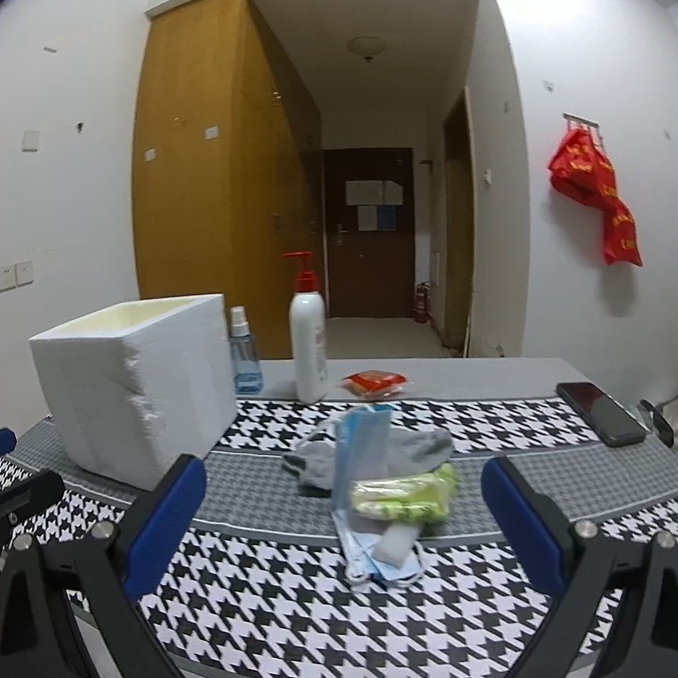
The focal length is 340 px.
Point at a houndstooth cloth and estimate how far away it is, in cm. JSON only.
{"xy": [452, 597], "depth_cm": 17.8}
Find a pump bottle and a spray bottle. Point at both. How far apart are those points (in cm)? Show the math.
Pump bottle: pixel (308, 339), depth ~ 42.6 cm
Spray bottle: pixel (244, 352), depth ~ 47.9 cm
Offset in the image plane ~ 10.1 cm
Depth offset = 47.9 - 42.6 = 5.3 cm
Straight-line distance = sqrt(offset in the image plane**2 + depth offset**2) = sqrt(10.1**2 + 5.3**2) = 11.4 cm
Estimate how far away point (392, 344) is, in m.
3.088
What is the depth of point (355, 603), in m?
0.182
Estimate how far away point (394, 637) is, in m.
0.154
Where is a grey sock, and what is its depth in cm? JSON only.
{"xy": [397, 448], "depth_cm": 32.9}
